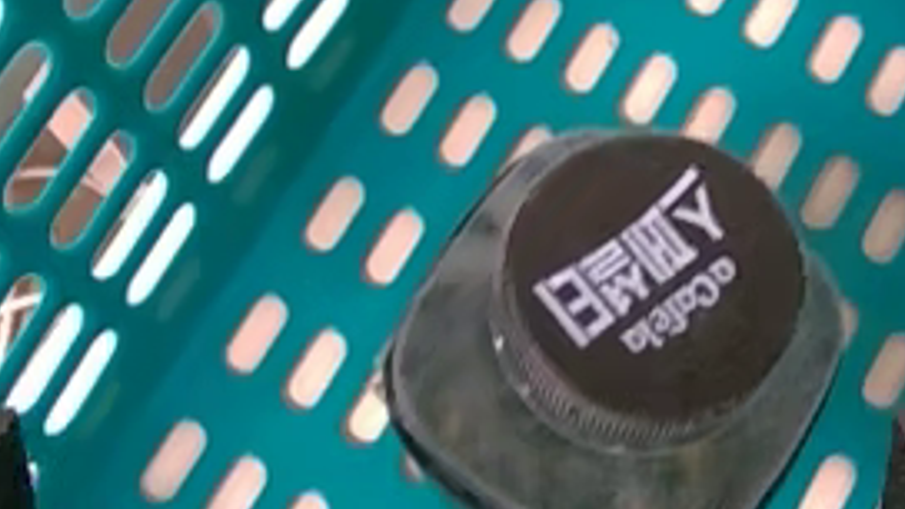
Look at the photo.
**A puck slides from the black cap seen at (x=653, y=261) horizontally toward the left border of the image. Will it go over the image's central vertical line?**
yes

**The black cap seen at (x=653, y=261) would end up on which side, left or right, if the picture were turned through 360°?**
right

